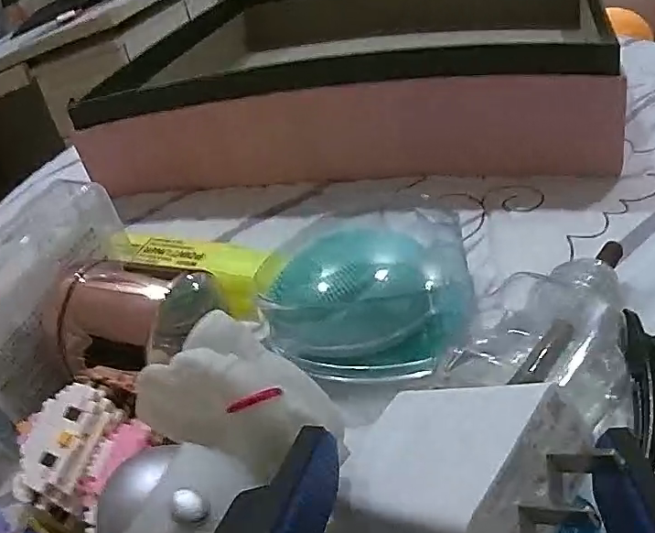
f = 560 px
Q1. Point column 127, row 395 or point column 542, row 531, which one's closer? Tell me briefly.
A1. Going with point column 542, row 531.

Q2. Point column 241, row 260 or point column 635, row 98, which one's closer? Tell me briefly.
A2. Going with point column 241, row 260.

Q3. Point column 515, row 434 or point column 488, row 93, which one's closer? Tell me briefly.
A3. Going with point column 515, row 434.

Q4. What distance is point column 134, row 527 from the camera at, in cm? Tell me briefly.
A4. Looks like 10.0 centimeters.

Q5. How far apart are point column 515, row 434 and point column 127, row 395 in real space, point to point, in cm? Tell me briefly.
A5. Around 11.2 centimeters, point to point.

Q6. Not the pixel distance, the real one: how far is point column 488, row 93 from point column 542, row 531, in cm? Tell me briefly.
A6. Looks like 16.8 centimeters.

